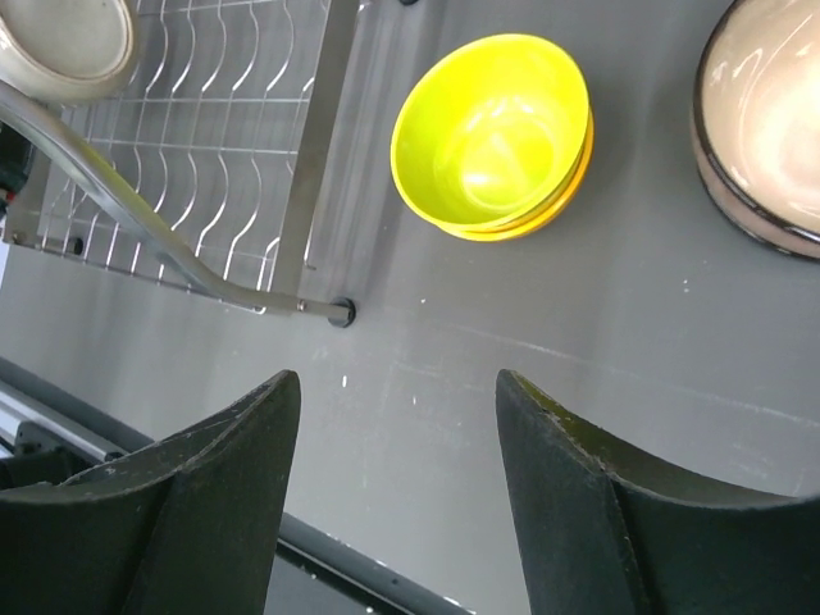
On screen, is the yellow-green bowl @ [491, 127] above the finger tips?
yes

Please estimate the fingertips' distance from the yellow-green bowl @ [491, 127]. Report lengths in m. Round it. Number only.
0.23

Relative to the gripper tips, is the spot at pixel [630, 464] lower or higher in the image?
lower

